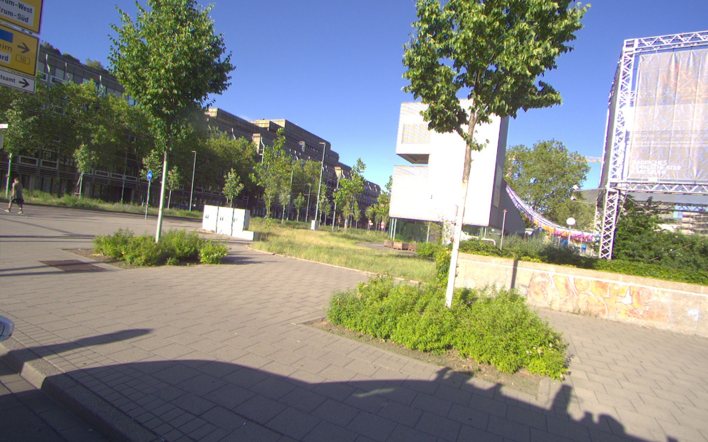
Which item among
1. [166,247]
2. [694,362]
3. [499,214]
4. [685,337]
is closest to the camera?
[694,362]

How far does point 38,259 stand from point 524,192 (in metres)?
71.3

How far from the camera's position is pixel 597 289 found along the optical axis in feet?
24.7

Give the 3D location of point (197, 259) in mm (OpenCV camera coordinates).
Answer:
(-3887, 669, 8932)

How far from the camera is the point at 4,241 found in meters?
8.88

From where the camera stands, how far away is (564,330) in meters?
6.05

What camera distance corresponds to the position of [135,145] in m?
56.8

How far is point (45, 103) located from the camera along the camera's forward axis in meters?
48.4

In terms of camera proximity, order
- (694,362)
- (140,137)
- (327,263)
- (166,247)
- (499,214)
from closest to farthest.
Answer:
(694,362) → (166,247) → (327,263) → (499,214) → (140,137)

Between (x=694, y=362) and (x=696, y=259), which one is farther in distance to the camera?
(x=696, y=259)

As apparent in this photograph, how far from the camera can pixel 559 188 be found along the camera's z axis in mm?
64402

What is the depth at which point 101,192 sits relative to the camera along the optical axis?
65941mm

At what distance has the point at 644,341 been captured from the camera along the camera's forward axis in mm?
5923

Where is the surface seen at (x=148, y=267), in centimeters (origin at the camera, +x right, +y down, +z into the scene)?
(-431, 74, 755)

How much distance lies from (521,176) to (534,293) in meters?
68.5

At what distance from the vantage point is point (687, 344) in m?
6.11

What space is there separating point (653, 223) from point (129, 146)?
65900 mm

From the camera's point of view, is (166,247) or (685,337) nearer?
(685,337)

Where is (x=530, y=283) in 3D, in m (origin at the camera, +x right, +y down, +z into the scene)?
(3.91, 1.13, 8.16)

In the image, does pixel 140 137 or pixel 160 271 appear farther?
pixel 140 137

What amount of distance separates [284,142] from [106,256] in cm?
1930

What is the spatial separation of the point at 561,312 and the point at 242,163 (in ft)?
260

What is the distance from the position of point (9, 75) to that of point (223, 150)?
63036mm
